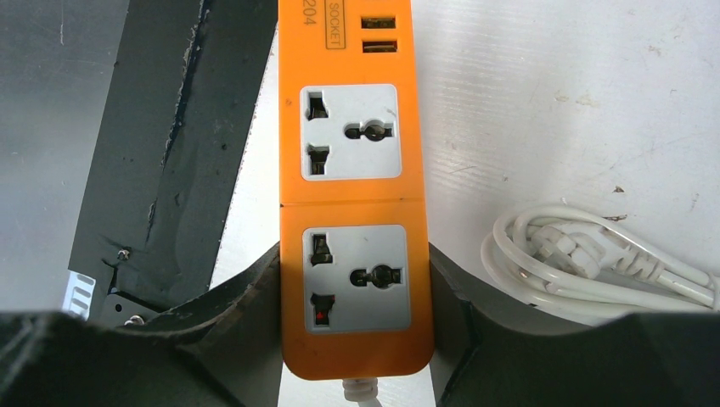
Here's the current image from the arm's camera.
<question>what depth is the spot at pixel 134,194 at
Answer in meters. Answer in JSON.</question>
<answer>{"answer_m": 0.282}</answer>
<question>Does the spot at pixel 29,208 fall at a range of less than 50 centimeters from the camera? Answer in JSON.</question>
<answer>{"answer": true}</answer>
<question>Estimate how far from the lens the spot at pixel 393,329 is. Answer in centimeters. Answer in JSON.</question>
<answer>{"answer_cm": 11.9}</answer>
